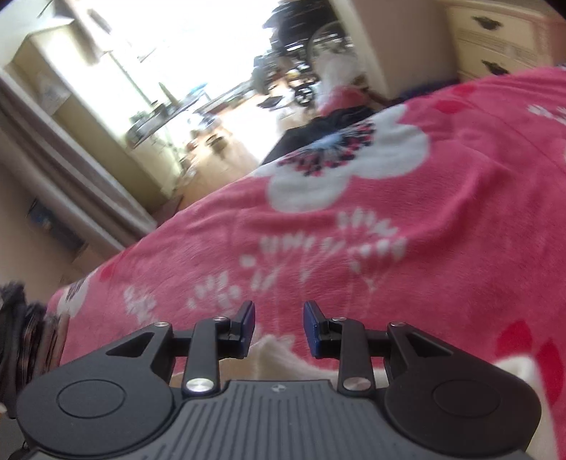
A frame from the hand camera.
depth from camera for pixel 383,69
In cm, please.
about 102.3 cm
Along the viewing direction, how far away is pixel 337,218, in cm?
about 24.6 cm
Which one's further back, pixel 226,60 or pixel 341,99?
pixel 226,60
